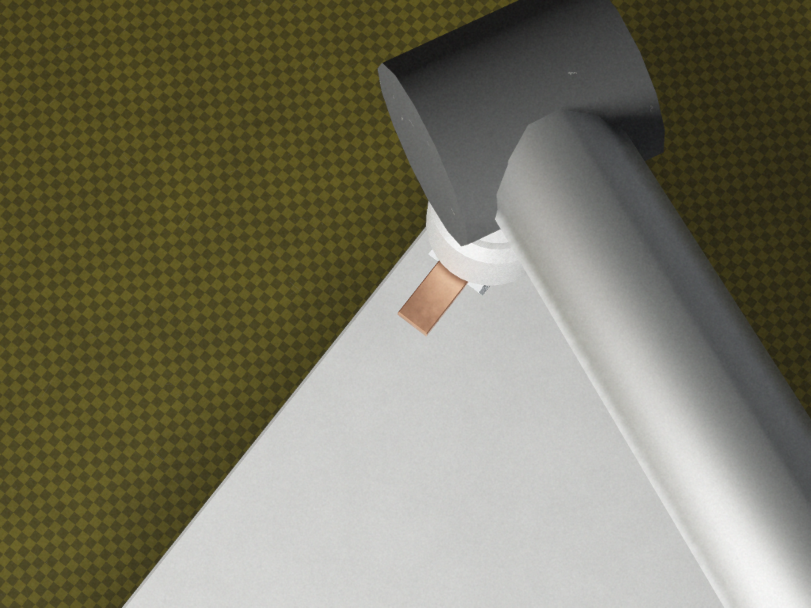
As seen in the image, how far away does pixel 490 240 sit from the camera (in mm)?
854

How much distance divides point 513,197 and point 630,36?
0.068 m

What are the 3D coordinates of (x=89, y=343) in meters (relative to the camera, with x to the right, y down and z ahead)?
(-0.322, 0.040, 2.131)

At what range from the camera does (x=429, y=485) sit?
130.7cm

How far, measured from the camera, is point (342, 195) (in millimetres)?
2170

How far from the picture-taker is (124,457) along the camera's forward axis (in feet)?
6.906

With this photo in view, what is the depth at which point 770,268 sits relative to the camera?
216.0 cm

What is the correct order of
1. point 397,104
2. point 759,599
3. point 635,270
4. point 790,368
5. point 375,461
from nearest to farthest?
point 759,599 < point 635,270 < point 397,104 < point 375,461 < point 790,368

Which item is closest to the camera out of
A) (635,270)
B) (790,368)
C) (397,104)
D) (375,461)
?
(635,270)

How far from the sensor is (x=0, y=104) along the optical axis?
2.186m

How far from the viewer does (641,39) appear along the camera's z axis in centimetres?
221.4

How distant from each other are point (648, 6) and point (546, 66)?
60.75 inches

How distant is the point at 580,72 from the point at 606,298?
8.3 cm

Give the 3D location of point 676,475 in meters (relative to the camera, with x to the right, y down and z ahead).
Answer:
(0.086, 0.054, 0.658)

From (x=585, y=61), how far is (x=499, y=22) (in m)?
0.035

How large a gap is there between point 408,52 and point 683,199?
147.3 centimetres

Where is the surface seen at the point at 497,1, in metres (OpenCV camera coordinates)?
(0.098, -0.322, 2.221)

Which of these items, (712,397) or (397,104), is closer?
(712,397)

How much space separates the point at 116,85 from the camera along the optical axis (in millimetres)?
2193

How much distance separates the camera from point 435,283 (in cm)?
91.2

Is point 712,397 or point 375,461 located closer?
point 712,397
